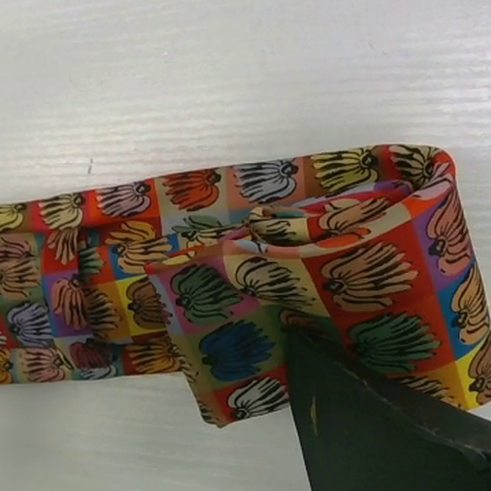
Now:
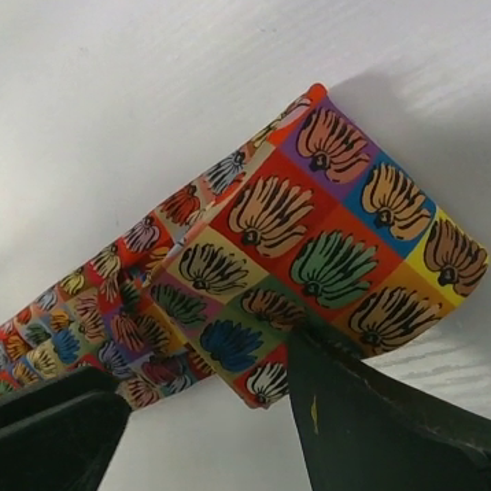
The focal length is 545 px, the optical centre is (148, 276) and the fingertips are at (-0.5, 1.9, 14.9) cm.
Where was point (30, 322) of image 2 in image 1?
out of view
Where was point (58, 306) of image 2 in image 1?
out of view
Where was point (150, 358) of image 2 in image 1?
[87, 340]
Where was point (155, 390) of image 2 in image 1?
[66, 370]
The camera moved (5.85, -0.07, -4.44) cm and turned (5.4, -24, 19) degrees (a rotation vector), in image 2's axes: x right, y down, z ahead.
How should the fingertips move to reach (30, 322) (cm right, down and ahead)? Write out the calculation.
In image 1: out of view, so can't triangulate
Depth by eye ≈ 25.6 cm
Right of the camera = (x - centre x) · depth / focal length = (30 - 148) · 25.6 / 545 = -5.5 cm
Down from the camera = (y - centre y) · depth / focal length = (322 - 276) · 25.6 / 545 = 2.2 cm
Offset = (right, down, depth) - fingertips = (-5.5, 2.2, 25.6) - (-0.5, 1.9, 14.9) = (-5.0, 0.3, 10.7) cm
Would the fingertips close on that exact spot? no
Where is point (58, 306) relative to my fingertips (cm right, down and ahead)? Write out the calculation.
In image 1: out of view, so can't triangulate
Depth by eye ≈ 24.2 cm
Right of the camera = (x - centre x) · depth / focal length = (58 - 148) · 24.2 / 545 = -4.0 cm
Down from the camera = (y - centre y) · depth / focal length = (306 - 276) · 24.2 / 545 = 1.3 cm
Offset = (right, down, depth) - fingertips = (-4.0, 1.3, 24.2) - (-0.5, 1.9, 14.9) = (-3.5, -0.6, 9.3) cm
Would the fingertips close on that exact spot? no
